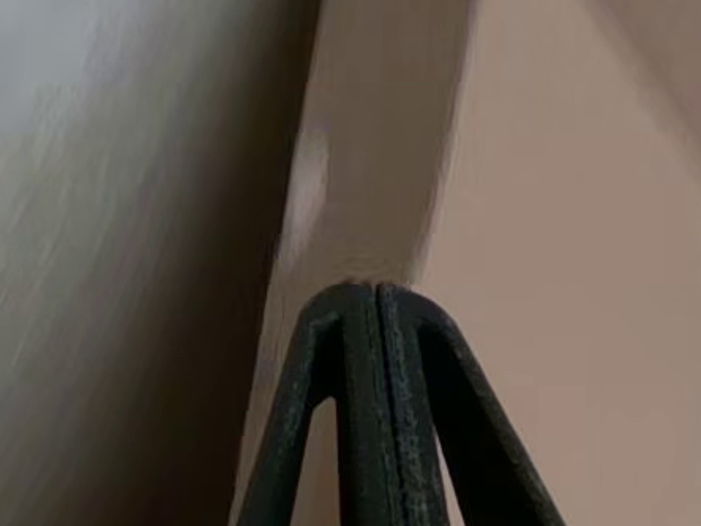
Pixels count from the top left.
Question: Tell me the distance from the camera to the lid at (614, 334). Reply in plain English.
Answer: About 13.2 in.

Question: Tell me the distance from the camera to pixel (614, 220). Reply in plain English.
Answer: About 13.3 in.

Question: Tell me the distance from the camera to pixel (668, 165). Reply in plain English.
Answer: About 14.4 in.

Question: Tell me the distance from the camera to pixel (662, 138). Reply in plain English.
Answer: About 14.2 in.

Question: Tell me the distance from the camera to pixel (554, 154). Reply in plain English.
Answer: About 12.3 in.

